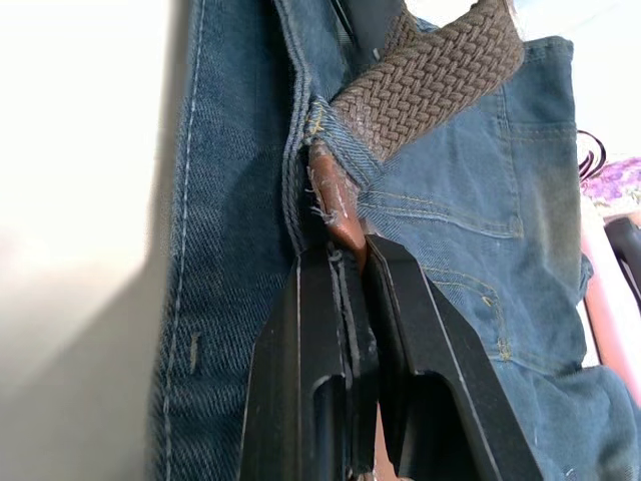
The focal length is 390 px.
extra camera distance pixel column 557, row 217 compared to pixel column 364, row 39 ... 13.6 cm
pixel column 484, row 358 distance from lens ... 6.1 cm
nearer item, pixel column 144, row 71 vs pixel column 401, row 39 ... pixel column 144, row 71
the braid at pixel column 431, row 84 depth estimate ... 13.1 cm
pixel column 94, row 301 depth estimate ... 7.8 cm
